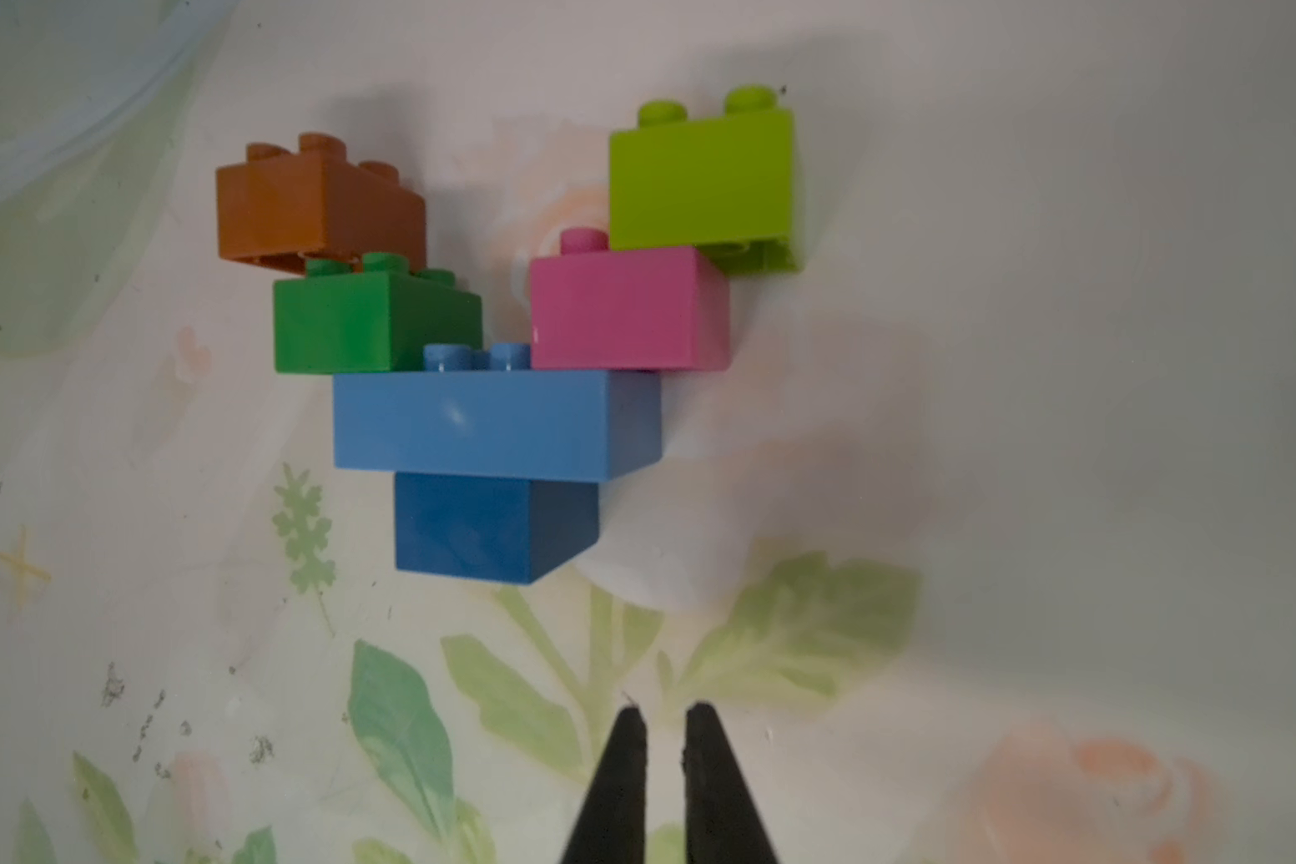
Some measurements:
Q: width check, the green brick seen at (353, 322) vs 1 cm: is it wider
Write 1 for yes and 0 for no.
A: 1
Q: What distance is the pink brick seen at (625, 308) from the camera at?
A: approx. 10.5 cm
